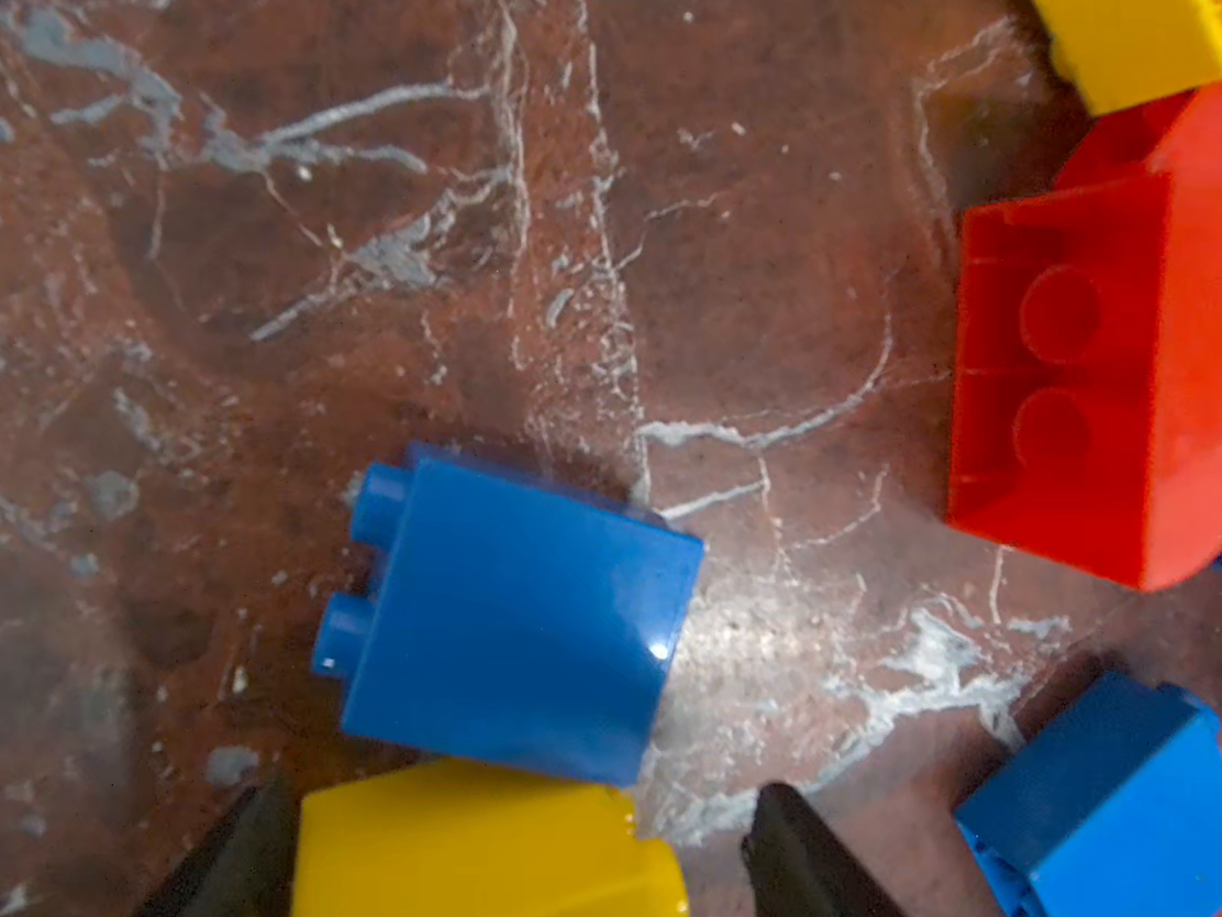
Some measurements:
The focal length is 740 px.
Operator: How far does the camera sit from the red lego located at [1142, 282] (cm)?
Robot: 9.1
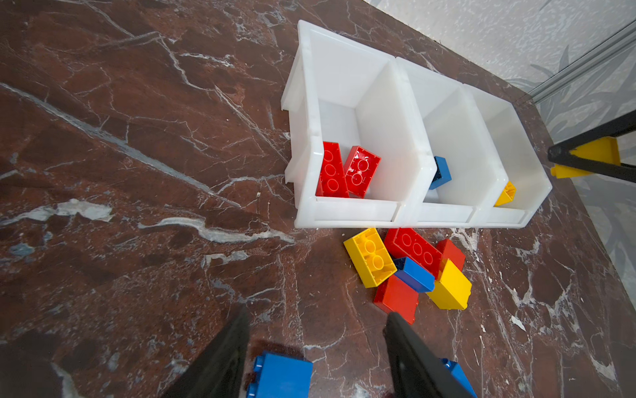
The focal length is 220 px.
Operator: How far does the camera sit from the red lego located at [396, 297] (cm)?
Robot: 22.5
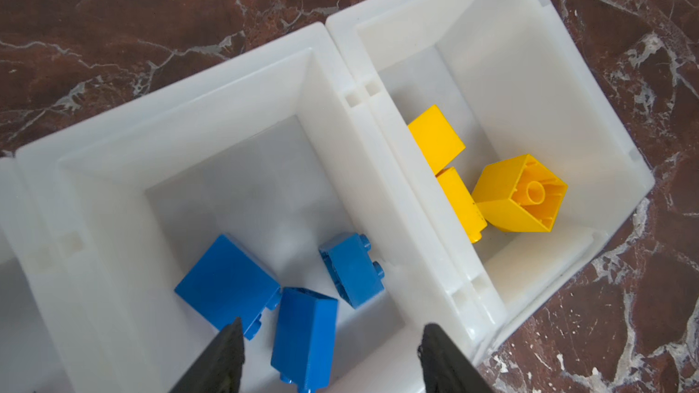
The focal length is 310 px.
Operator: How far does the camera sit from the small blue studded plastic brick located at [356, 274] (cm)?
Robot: 16.4
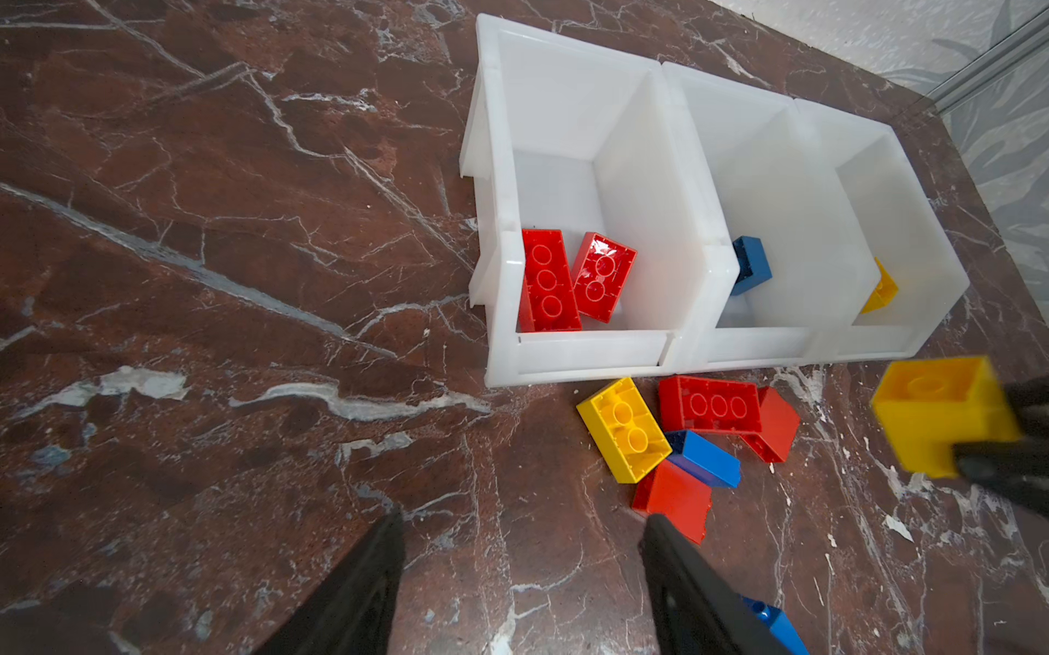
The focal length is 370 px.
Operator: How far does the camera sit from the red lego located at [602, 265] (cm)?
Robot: 24.6
